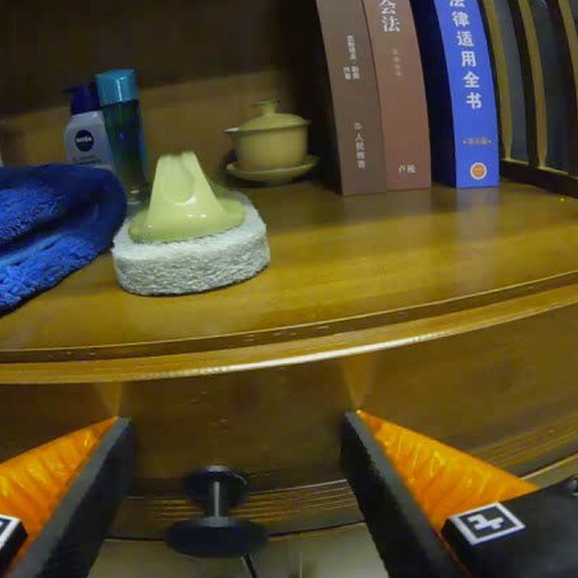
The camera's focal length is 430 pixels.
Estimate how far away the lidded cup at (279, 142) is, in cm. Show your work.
Actual span ≈ 6.6 cm
Edge pixels: (232, 142), (308, 142)
Span in the image = 308 − 232 = 76 px
Depth = focal length × actual span / span in the image = 430 × 6.6 / 76 = 37.3 cm
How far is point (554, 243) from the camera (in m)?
0.17
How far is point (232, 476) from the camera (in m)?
0.13
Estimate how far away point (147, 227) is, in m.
0.19
